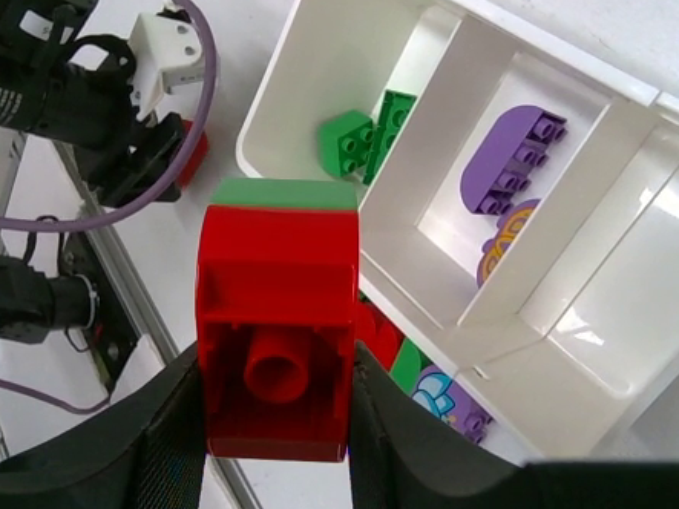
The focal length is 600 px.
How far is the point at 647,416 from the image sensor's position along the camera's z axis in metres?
0.31

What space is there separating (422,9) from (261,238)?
316 mm

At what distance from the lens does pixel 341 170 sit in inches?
15.84

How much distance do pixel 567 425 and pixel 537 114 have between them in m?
0.15

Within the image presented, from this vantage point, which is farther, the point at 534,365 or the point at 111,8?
the point at 111,8

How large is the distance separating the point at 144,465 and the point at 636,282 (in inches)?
11.44

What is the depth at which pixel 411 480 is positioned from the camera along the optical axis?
0.219ft

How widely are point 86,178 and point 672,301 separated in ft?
1.33

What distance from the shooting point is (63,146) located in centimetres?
77.3

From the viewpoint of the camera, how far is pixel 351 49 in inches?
14.97

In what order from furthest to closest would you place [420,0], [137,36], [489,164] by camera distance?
[137,36]
[420,0]
[489,164]

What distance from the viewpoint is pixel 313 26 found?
35.4 cm

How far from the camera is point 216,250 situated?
120 millimetres

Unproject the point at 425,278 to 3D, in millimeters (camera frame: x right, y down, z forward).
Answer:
(48, 14, 340)

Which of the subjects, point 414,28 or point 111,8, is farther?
point 111,8

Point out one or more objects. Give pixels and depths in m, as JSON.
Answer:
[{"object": "tray", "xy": [321, 17], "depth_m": 0.353}]

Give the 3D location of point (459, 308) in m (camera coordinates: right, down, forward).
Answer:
(0.064, 0.030, 0.326)

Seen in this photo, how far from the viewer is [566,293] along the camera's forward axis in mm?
334
